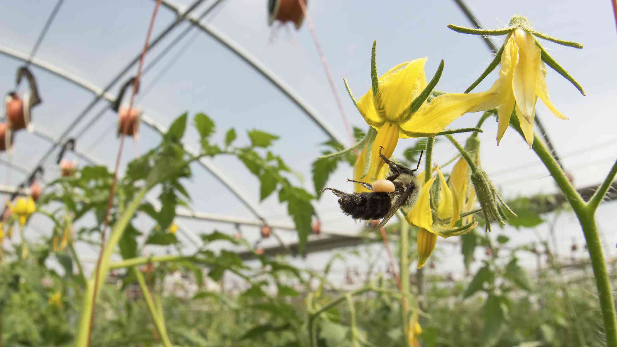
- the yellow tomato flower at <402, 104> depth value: 12 centimetres.
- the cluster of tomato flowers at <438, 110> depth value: 12 centimetres.
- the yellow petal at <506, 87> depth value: 12 centimetres.
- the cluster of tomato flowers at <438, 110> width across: 4 centimetres.
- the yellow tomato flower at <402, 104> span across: 3 centimetres.
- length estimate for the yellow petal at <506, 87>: 2 centimetres.
